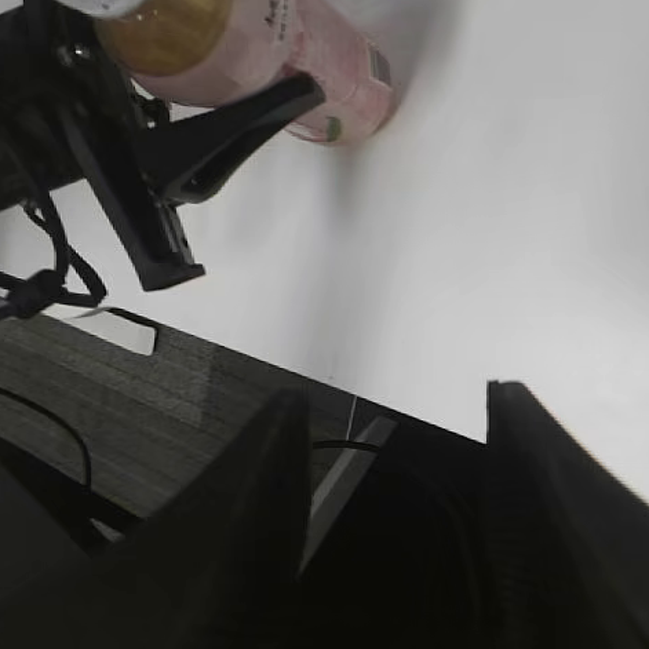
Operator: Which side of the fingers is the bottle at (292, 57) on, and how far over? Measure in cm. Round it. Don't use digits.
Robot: four centimetres to the left
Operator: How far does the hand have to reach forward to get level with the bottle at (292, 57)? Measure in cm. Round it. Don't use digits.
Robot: eighteen centimetres
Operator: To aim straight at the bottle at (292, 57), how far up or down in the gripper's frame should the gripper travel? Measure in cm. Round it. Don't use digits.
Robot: five centimetres up
